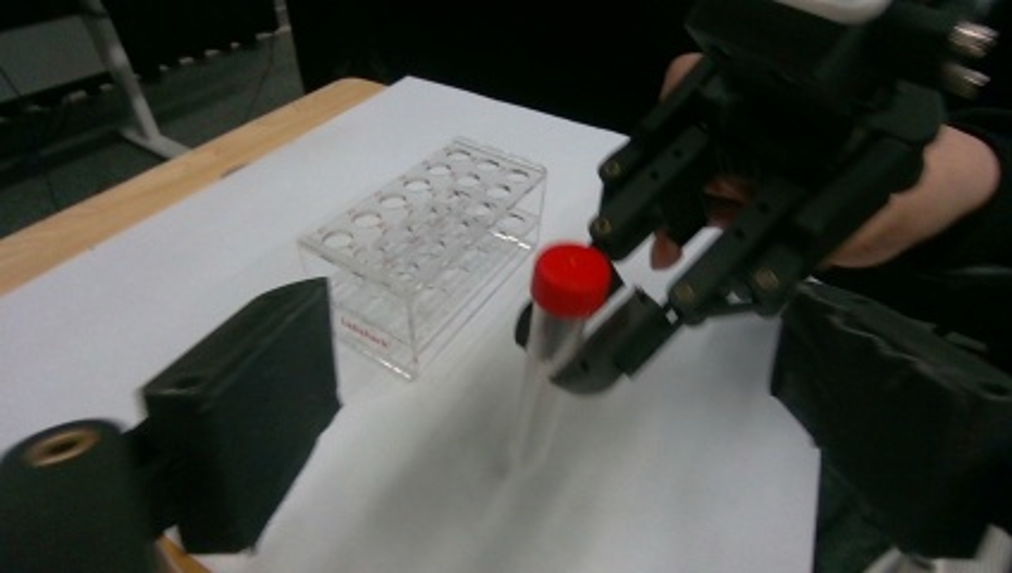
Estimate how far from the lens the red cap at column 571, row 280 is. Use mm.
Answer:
Maybe 138 mm.
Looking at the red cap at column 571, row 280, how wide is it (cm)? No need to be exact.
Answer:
I'd estimate 2 cm.
